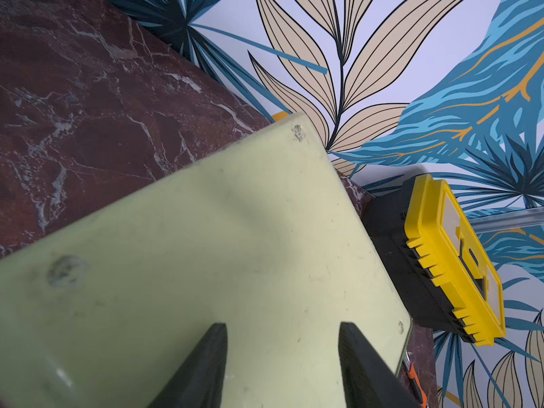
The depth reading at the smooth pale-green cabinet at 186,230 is 10 cm.
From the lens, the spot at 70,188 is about 27 cm away.
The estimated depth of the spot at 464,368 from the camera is 61 cm.
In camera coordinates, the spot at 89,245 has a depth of 8 cm.
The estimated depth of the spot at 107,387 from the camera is 8 cm.
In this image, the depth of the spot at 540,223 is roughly 58 cm.
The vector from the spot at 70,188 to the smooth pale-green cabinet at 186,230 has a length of 26 cm.
